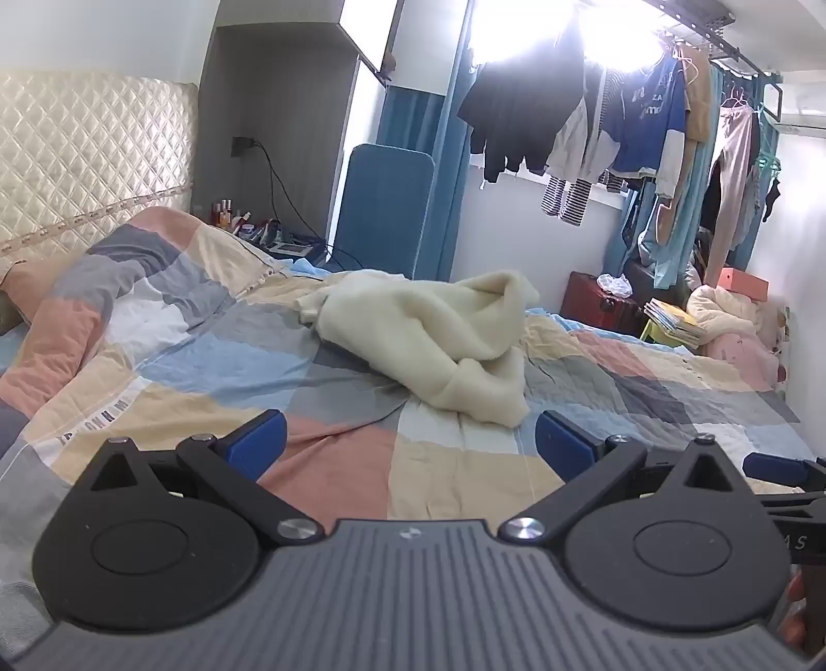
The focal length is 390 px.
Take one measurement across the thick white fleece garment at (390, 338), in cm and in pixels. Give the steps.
True size ≈ 39.3 cm
Endpoints: (318, 332), (521, 350)
Size in pixels = √((521 - 318)² + (350 - 332)²) = 204 px
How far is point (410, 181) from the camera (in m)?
1.530
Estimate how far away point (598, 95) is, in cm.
153.4
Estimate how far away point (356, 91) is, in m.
1.422
